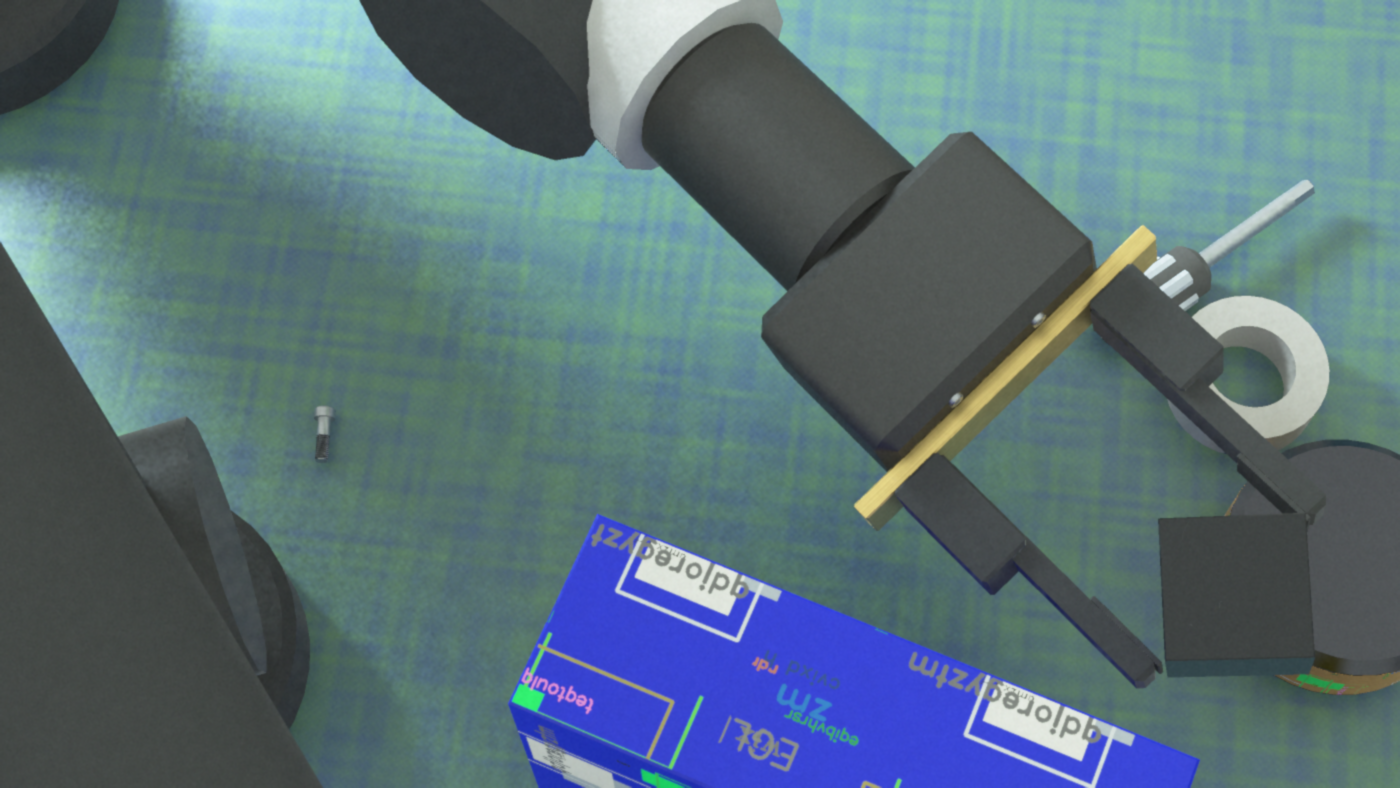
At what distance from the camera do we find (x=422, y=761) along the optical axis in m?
0.77

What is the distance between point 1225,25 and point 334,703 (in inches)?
17.02

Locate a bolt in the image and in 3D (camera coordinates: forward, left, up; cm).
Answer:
[323, 431], at (81.2, 13.7, -1.4)

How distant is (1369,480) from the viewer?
0.77 m

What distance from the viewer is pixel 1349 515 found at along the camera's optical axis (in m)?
0.77

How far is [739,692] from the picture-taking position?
576mm

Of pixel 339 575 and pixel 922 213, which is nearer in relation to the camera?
pixel 922 213

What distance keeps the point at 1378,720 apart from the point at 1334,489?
82 mm

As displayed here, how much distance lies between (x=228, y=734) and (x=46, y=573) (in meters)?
0.04

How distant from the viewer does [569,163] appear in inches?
33.84

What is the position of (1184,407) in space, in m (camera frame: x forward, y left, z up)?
(0.661, -0.144, -0.004)

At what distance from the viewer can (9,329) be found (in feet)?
1.27

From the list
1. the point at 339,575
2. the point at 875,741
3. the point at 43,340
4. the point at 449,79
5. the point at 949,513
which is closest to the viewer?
the point at 43,340

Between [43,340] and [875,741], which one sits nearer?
[43,340]

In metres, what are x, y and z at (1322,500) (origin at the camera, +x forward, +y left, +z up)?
(0.636, -0.178, -0.030)

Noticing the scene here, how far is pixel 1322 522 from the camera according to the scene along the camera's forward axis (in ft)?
2.51

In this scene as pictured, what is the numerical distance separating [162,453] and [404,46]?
165mm

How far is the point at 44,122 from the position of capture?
0.87 meters
